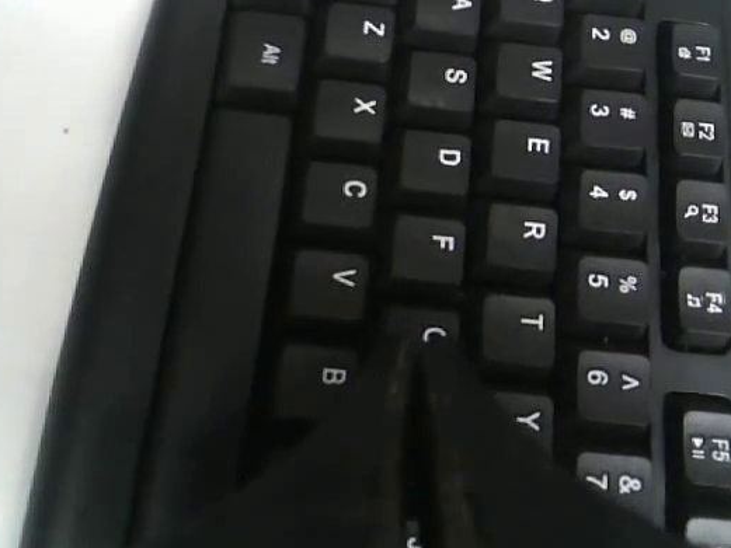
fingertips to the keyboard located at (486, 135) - 6.3cm.
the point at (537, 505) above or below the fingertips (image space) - Below.
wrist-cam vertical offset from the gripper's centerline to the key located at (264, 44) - Up: 5.9cm.
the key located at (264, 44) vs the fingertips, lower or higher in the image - Higher.
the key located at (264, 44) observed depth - 14.9cm.
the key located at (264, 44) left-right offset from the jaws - Left: 3.1cm.
